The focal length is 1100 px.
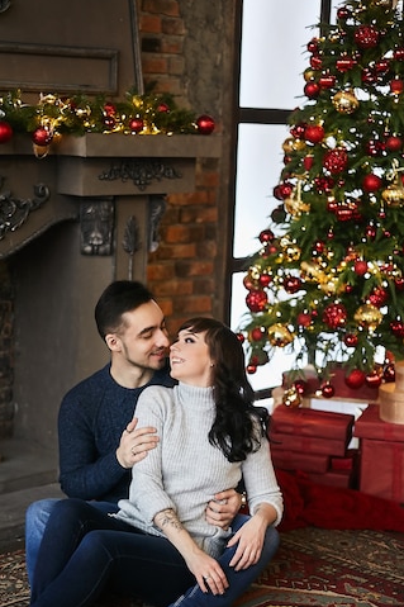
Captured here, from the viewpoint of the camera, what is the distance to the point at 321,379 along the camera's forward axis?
4627 millimetres

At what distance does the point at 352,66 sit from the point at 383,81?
0.58 feet

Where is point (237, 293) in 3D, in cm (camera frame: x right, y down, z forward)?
(18, -5, 568)

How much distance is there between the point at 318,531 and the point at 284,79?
2765mm

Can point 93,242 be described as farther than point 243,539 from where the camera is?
Yes

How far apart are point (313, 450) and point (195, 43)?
1963mm

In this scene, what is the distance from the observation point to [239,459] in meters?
3.02

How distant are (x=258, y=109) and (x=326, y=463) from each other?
6.92 ft

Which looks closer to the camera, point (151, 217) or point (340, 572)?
point (340, 572)

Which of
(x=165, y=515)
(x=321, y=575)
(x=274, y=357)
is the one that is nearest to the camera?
(x=165, y=515)

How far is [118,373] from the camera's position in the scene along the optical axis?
327cm

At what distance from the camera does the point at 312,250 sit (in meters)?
4.64

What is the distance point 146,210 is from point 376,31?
1.30 metres

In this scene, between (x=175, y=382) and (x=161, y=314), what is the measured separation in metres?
0.21

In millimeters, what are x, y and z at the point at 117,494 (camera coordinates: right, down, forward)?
(-249, 561, 3218)

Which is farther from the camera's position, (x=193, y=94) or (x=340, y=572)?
(x=193, y=94)

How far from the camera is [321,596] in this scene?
3329 millimetres

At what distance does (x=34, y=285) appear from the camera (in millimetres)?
4475

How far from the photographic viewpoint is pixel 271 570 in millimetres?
3523

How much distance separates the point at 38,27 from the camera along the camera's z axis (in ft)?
13.3

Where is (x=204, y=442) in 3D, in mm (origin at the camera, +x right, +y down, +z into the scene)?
(7, 382, 3015)

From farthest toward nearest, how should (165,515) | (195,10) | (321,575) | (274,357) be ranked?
(274,357), (195,10), (321,575), (165,515)

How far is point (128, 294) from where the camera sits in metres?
3.22
